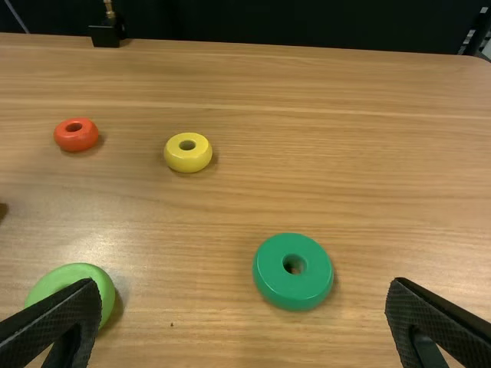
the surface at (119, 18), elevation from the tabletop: 3.3 cm.
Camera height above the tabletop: 20.7 cm.
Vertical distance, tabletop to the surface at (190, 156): 1.9 cm.
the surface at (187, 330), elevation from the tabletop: 0.0 cm.
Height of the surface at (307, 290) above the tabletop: 2.1 cm.
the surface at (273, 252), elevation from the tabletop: 2.1 cm.
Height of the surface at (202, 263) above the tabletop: 0.0 cm.
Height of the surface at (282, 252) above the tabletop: 2.1 cm.
